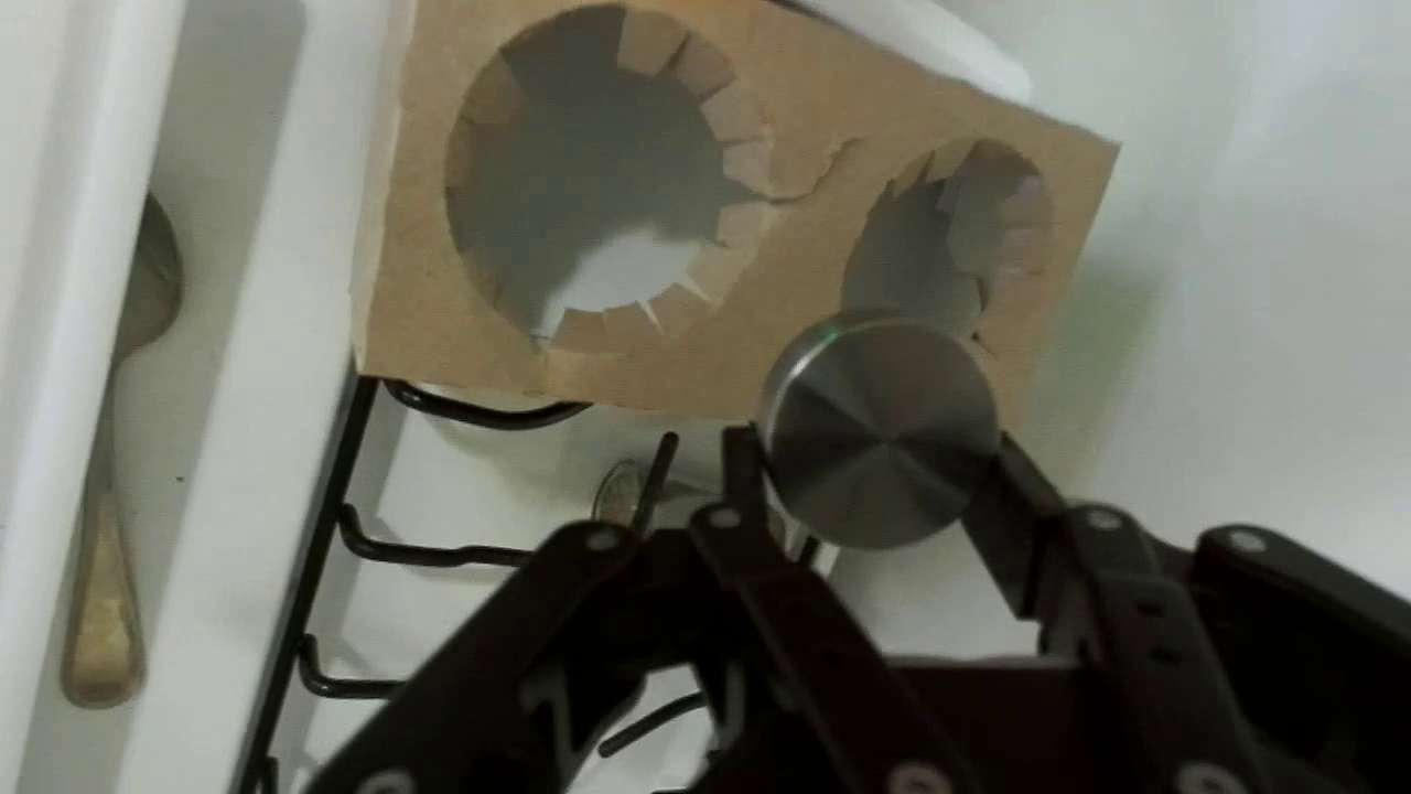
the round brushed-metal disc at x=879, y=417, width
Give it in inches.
1.8 inches
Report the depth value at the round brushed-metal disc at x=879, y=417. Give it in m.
0.154 meters
